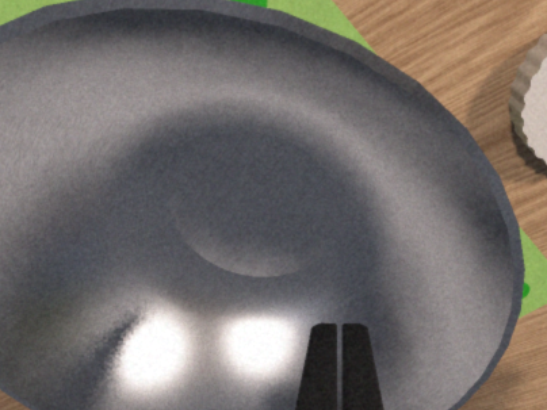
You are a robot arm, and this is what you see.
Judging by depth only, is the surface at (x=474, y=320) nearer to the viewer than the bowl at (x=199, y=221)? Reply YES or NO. YES
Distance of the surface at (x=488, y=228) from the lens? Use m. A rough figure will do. about 0.12 m
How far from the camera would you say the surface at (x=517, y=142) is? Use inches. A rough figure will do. about 6 in
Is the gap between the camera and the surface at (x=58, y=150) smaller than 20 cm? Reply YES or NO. YES
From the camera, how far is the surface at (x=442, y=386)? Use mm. about 154 mm
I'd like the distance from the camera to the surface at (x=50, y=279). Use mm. about 183 mm
